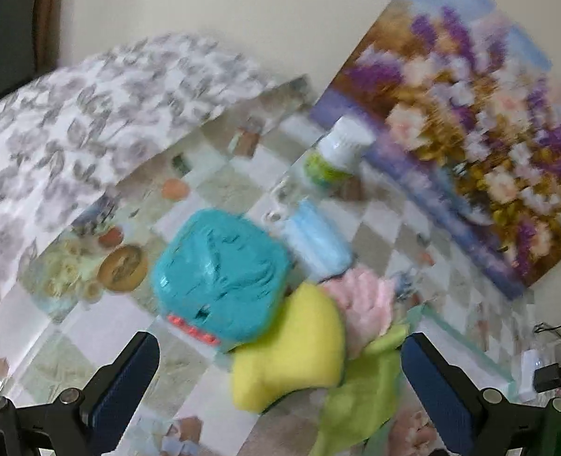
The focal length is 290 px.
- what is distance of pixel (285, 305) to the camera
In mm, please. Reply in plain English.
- I'd say 190 mm.
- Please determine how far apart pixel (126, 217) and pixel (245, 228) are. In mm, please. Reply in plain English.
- Roughly 137 mm.
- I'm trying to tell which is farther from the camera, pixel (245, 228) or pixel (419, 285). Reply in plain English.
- pixel (419, 285)
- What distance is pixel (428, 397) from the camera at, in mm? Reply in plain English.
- 74 mm, roughly.
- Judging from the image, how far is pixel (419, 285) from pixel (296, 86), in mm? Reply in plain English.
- I get 417 mm.
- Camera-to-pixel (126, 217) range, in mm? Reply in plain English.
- About 254 mm.
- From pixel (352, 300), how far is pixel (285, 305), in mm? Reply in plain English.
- They're about 127 mm apart.
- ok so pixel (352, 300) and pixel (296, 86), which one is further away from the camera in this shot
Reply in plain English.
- Pixel (296, 86), it's more distant.
